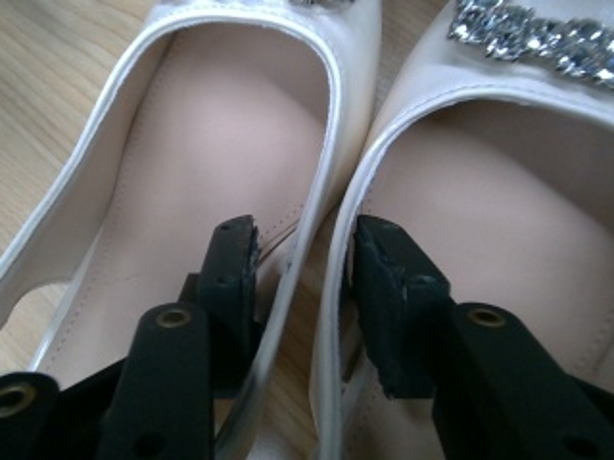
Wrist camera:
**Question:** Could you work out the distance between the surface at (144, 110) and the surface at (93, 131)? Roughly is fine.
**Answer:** 3 cm

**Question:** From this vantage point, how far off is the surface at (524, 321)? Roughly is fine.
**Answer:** 11 cm

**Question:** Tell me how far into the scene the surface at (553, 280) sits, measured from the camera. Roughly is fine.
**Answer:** 10 cm

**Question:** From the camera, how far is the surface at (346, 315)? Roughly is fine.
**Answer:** 11 cm

